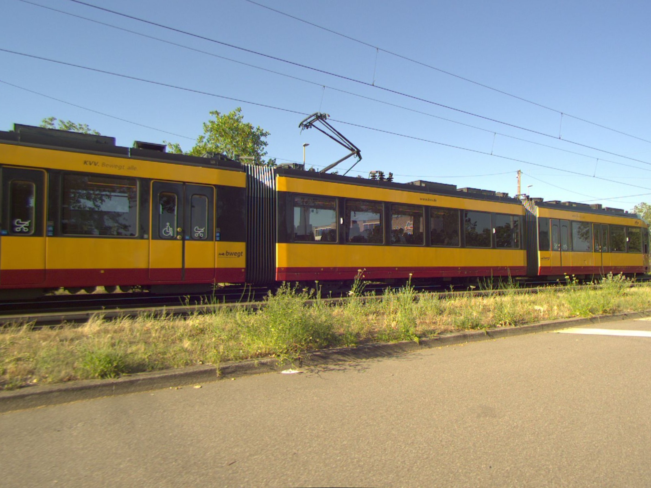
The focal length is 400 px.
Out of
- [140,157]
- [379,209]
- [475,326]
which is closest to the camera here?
[475,326]

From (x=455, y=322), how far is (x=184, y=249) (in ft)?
21.5

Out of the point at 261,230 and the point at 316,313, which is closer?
the point at 316,313

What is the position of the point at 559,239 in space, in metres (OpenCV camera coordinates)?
(10.63, -0.19, 17.98)

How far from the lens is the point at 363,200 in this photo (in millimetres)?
12758

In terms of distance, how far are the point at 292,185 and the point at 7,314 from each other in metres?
7.17

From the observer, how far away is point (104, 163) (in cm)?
913

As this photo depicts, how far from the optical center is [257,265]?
10.8m

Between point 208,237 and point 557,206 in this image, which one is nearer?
point 208,237

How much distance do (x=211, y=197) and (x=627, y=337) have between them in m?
9.21

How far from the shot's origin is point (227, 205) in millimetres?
12928

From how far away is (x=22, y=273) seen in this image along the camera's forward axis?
8344 mm

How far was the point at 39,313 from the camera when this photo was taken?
350 inches

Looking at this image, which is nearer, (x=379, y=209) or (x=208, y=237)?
(x=208, y=237)

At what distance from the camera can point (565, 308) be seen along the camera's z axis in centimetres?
880

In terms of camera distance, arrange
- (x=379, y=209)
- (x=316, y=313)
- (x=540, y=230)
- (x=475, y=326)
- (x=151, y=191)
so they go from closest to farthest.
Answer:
(x=316, y=313) → (x=475, y=326) → (x=151, y=191) → (x=379, y=209) → (x=540, y=230)

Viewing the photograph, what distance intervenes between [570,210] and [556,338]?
14429 millimetres

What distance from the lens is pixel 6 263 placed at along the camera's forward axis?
818 cm

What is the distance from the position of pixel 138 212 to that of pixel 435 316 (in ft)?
22.9

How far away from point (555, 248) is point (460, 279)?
457 cm

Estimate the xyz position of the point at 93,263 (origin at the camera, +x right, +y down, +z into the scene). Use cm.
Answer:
(-509, 42, 894)

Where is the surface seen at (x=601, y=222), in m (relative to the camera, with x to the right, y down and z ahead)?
(14.15, -1.06, 20.22)

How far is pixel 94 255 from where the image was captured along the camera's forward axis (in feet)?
29.3
